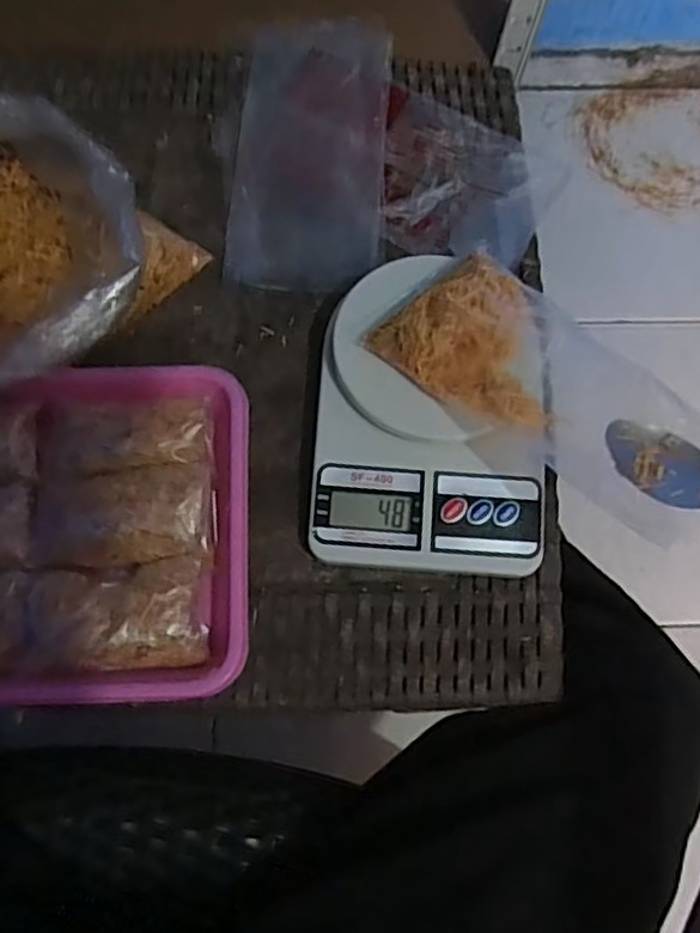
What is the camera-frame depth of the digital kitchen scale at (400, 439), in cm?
40.7
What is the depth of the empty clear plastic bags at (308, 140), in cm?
47.8
